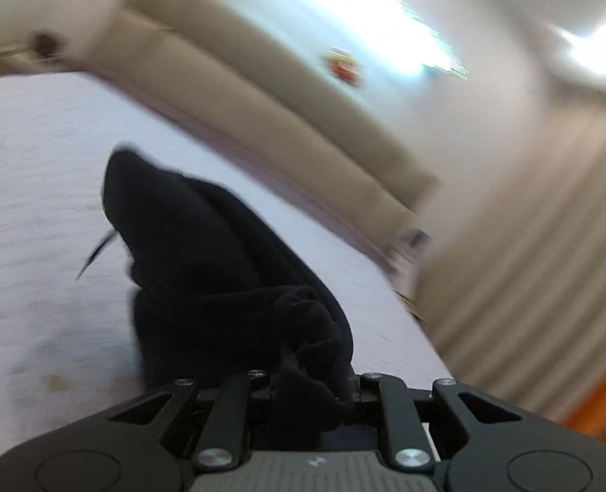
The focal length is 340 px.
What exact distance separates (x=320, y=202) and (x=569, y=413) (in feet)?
5.068

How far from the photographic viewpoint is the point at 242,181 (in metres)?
1.261

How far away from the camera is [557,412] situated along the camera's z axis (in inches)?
39.38

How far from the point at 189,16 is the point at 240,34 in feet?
0.840

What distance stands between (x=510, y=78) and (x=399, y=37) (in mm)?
803

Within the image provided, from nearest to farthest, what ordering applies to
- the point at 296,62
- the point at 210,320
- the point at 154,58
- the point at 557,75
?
the point at 210,320, the point at 154,58, the point at 296,62, the point at 557,75

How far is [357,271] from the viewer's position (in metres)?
1.324

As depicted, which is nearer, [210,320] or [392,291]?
[210,320]

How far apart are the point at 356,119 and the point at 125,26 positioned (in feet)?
3.955

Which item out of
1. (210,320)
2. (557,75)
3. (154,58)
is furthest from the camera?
(557,75)

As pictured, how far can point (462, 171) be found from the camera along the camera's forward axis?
1.959m

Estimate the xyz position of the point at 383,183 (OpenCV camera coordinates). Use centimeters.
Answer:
(43.2, -34.1, 176.3)

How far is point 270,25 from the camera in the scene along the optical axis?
141.2 centimetres

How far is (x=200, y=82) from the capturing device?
1.285 metres

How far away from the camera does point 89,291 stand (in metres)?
0.323

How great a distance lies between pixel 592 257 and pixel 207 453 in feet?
5.873

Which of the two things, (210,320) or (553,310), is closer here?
(210,320)

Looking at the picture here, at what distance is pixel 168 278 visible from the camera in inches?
6.17

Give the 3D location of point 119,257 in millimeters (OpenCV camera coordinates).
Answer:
(-252, 11, 413)

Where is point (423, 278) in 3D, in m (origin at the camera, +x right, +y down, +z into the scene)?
(0.820, 0.213, 2.177)

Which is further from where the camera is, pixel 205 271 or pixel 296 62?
pixel 296 62

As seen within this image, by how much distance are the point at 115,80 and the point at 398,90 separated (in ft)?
4.780

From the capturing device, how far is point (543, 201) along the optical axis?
1554 millimetres
